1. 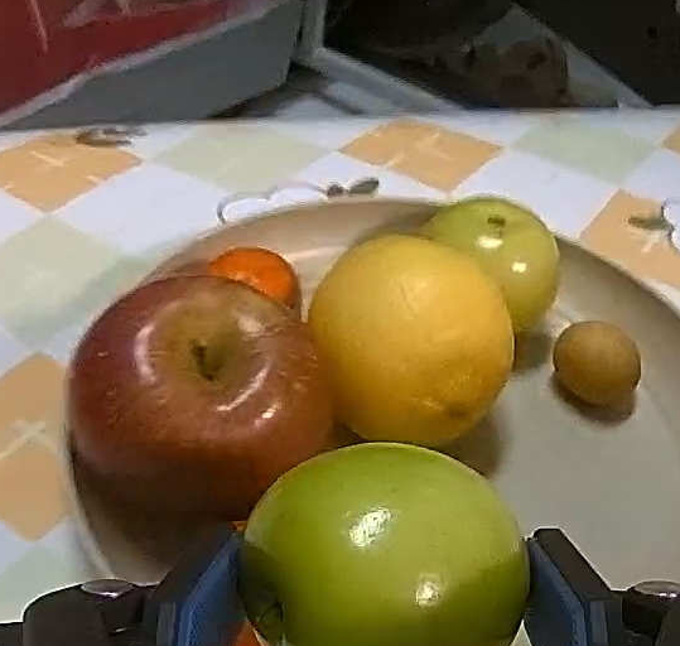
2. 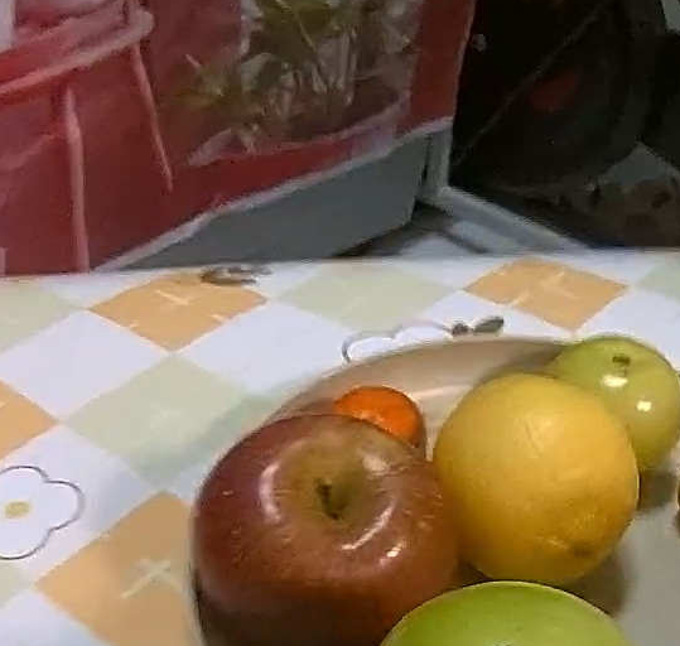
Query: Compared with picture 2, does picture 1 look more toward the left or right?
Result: Right.
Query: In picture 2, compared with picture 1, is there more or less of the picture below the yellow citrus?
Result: Less.
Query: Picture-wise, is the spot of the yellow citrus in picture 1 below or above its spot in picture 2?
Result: Above.
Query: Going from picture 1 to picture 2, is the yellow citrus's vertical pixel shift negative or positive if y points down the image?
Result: Positive.
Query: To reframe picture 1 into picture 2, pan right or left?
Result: Left.
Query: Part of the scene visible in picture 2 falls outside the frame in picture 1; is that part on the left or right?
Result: Left.
